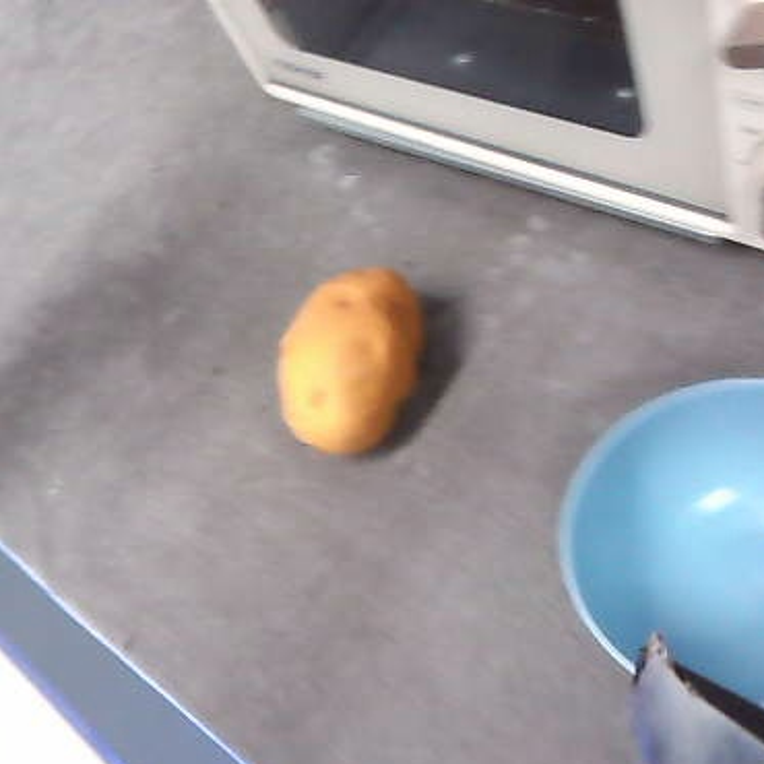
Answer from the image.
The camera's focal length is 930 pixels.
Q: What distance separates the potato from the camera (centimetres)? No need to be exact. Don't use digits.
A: forty-two centimetres
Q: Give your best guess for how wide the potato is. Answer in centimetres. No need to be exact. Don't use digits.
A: seven centimetres
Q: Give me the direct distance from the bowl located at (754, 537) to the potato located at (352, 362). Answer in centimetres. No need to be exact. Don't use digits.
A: eighteen centimetres
